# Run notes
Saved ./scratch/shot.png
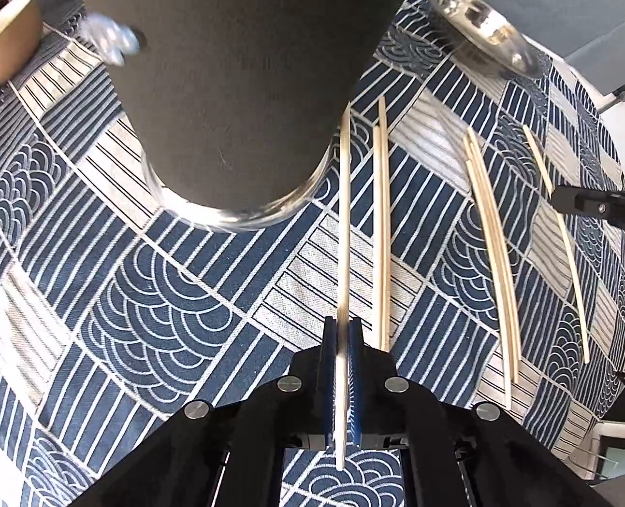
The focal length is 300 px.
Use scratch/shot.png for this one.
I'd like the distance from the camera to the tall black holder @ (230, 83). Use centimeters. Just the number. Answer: 6.6
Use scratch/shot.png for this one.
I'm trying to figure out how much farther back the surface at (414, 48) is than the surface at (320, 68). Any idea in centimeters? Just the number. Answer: 15.4
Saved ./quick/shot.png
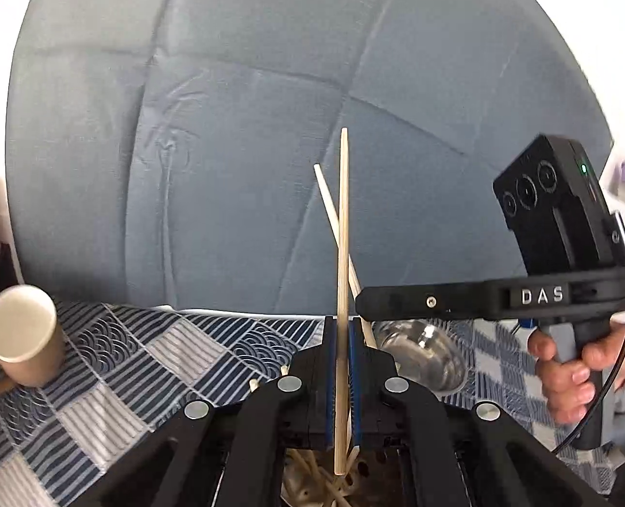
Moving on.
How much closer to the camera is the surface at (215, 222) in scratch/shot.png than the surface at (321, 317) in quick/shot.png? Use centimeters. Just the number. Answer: 30.8
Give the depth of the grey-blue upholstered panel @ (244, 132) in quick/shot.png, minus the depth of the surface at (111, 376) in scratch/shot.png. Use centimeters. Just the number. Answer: 14.2
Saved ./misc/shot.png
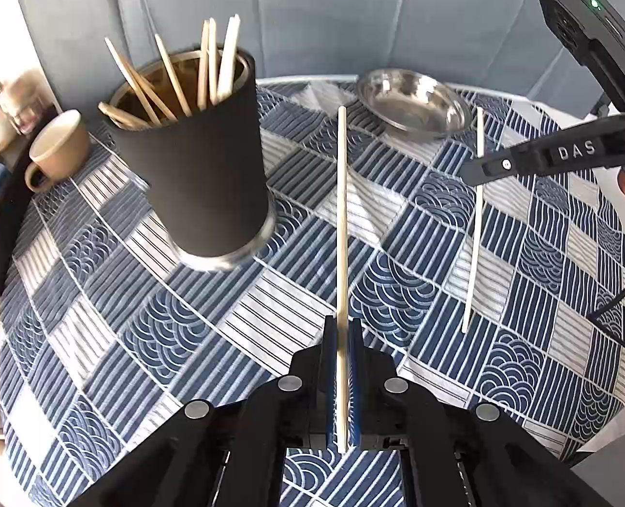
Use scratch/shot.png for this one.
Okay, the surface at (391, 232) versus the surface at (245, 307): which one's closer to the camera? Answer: surface at (245, 307)
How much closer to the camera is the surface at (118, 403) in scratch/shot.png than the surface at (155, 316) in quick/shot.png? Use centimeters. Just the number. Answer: 22.8
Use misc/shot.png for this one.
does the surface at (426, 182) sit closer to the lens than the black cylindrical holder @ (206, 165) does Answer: No
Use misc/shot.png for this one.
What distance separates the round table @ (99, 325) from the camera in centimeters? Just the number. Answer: 23.7
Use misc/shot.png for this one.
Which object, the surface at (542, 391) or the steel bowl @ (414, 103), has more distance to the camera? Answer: steel bowl @ (414, 103)
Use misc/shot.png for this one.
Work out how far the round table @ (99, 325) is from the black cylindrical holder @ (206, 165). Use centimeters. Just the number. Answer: 20.6
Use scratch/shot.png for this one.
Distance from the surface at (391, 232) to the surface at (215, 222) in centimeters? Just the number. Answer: 10.2
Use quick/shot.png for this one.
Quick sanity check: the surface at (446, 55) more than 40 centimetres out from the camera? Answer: No
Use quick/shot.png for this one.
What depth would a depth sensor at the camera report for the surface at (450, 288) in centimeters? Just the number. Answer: 11.5
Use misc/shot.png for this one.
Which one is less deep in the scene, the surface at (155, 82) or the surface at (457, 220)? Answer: surface at (155, 82)
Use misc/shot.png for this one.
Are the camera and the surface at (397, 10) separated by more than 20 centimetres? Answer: Yes
